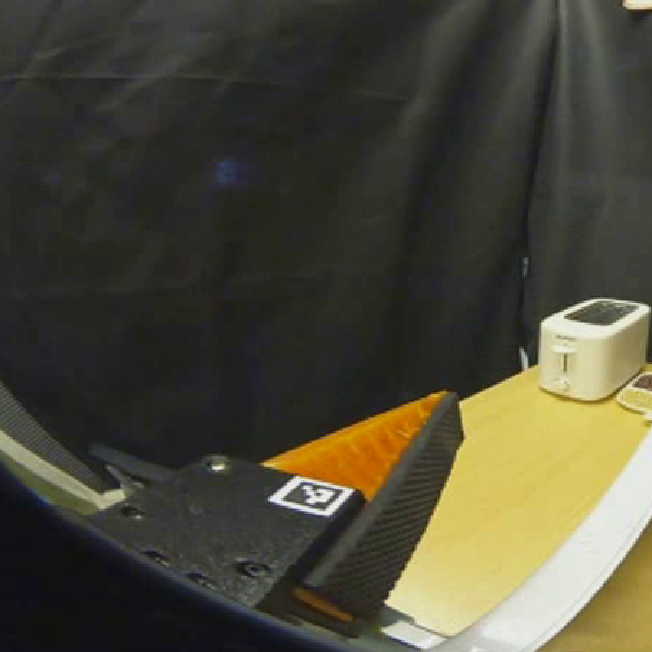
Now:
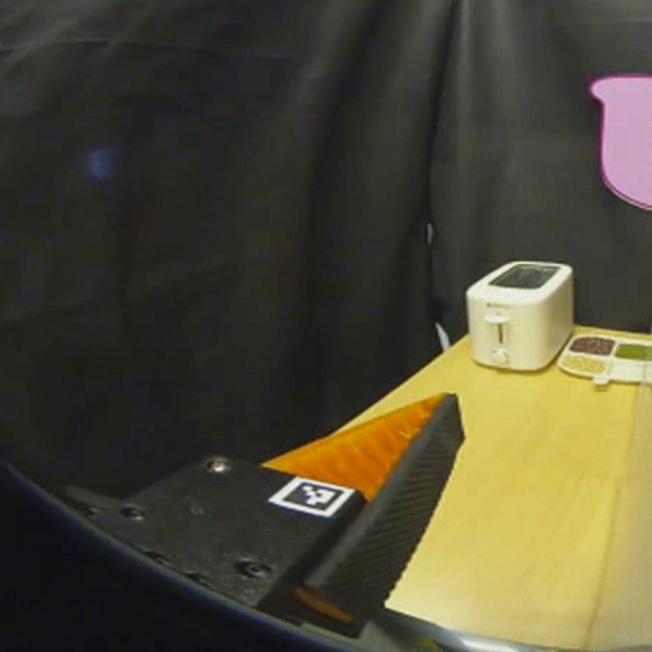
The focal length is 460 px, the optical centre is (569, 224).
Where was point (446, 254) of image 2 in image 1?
[537, 287]
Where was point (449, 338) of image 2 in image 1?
[528, 364]
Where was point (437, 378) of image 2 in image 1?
[498, 397]
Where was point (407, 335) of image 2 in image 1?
[489, 356]
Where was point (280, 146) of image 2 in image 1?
[381, 176]
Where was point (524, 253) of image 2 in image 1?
[609, 291]
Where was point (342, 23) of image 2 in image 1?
[442, 66]
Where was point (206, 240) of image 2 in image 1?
[305, 253]
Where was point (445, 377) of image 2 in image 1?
[506, 397]
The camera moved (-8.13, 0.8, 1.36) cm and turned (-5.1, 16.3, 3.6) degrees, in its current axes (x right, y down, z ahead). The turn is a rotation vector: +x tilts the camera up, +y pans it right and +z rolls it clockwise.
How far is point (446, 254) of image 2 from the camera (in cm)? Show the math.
In image 1: (537, 287)
Lens distortion: too large to triangulate
Depth by eye ≈ 87.7 cm
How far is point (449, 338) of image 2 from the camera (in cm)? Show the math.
In image 1: (528, 364)
Lens distortion: too large to triangulate
Depth by eye ≈ 91.8 cm
